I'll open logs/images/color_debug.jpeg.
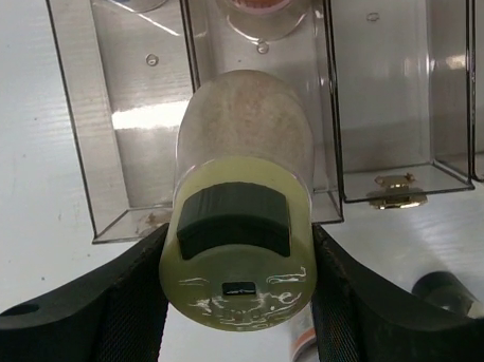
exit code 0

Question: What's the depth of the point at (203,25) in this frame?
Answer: The point at (203,25) sits about 293 mm away.

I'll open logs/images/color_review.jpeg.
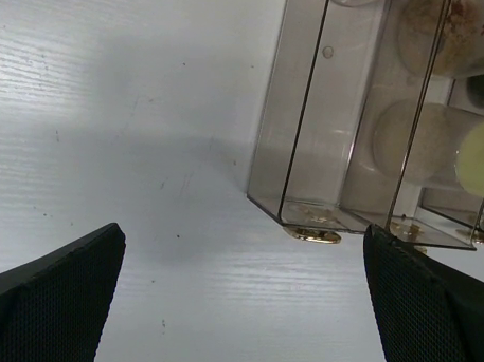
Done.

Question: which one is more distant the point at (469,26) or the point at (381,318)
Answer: I think the point at (469,26).

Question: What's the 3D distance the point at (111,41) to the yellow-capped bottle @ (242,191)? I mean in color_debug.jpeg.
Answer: Best guess: 230 mm.

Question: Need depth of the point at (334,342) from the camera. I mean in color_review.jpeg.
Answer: Approximately 351 mm.

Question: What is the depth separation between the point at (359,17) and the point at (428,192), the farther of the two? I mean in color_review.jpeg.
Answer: The point at (428,192) is 51 mm farther back.

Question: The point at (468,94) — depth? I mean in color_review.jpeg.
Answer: Depth: 338 mm.

